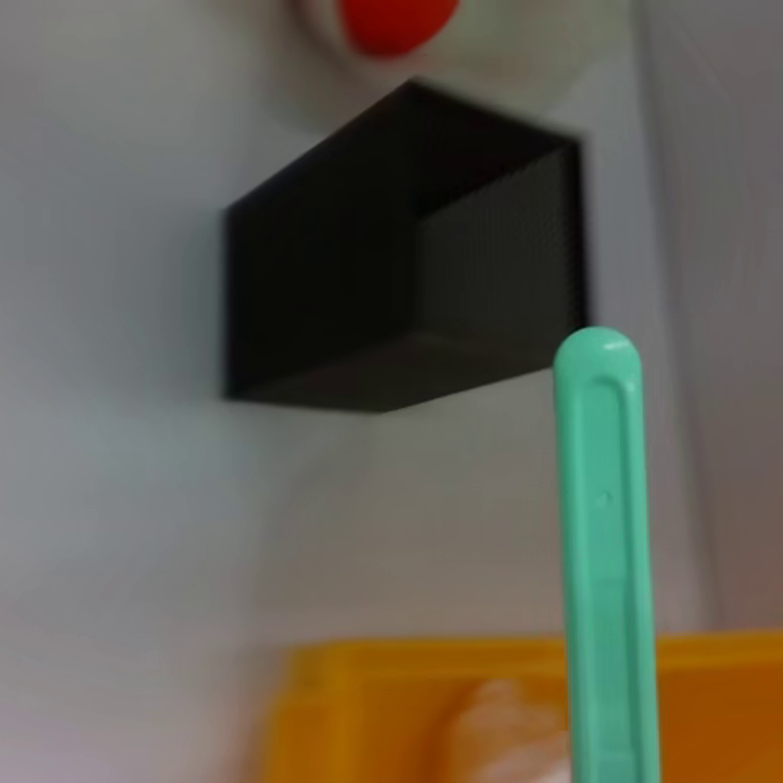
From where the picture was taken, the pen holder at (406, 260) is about 26.7 cm away.
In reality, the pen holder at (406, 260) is 12.8 cm wide.
